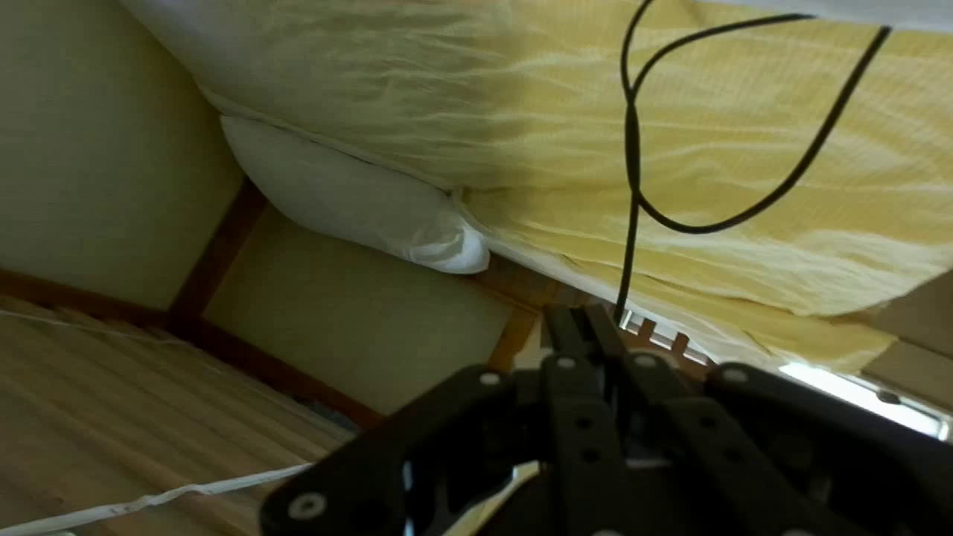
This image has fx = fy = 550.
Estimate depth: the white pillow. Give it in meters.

1.2 m

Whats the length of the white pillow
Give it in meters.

0.6 m

